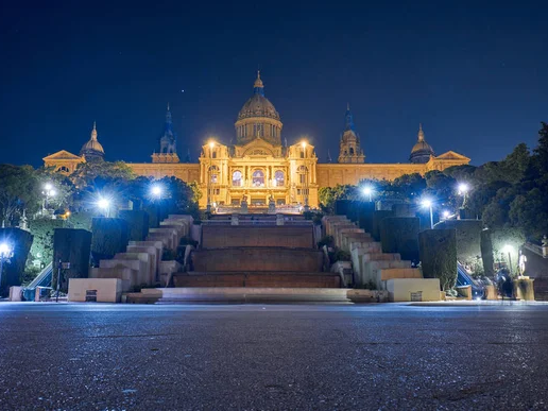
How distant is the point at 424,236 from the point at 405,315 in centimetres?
1172

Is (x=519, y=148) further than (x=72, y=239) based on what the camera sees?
Yes

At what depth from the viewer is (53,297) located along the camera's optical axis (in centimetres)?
1827

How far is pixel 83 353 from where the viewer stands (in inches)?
129

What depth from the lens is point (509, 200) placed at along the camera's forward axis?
4218 cm

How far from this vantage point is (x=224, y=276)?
21.0 meters

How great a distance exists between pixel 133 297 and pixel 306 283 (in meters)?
7.45

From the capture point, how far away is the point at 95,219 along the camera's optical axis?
21.0 m

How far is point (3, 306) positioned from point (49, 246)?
2041 cm

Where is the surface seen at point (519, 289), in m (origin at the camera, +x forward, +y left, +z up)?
(19.66, -9.38, -3.20)

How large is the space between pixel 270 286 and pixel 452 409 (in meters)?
19.2

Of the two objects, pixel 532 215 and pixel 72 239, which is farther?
pixel 532 215

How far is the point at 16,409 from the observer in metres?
1.78

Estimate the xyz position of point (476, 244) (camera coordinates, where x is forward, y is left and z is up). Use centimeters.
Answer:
(3226, -1268, -247)

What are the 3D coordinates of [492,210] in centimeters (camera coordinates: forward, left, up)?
(4192, -1777, -44)

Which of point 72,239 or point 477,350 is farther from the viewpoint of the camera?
point 72,239

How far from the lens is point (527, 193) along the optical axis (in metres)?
40.8

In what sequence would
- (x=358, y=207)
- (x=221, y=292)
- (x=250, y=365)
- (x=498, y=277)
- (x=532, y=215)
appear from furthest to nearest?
1. (x=532, y=215)
2. (x=358, y=207)
3. (x=498, y=277)
4. (x=221, y=292)
5. (x=250, y=365)

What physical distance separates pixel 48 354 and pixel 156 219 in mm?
26325

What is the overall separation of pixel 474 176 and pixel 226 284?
163ft

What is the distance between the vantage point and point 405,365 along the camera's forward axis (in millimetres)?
2769

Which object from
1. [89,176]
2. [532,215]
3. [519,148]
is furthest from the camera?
[89,176]

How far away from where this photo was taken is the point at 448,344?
3.82 metres
